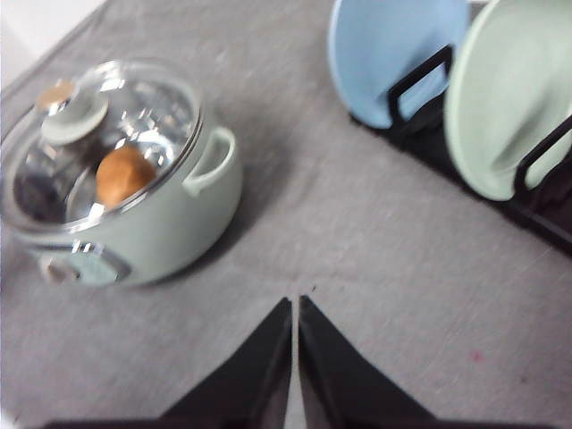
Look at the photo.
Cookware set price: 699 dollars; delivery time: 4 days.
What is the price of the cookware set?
The cookware set costs 699 dollars.
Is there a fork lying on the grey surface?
No, there isn't.
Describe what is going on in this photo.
A grey surface is seen from above, with a pale green pot on the left under a clear lid and an orange-brown item inside it. On the right, a black rack holds plates on edge. The dark tips of a gripper point in from the bottom edge.
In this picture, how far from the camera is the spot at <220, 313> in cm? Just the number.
42.7
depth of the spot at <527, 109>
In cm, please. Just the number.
41.2
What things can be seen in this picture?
There is a pale green pot with a clear lid, an orange-brown item inside it, a blue plate, a pale green plate, a black rack and dark gripper tips.
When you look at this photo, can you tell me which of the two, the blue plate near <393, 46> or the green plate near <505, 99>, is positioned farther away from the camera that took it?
blue plate
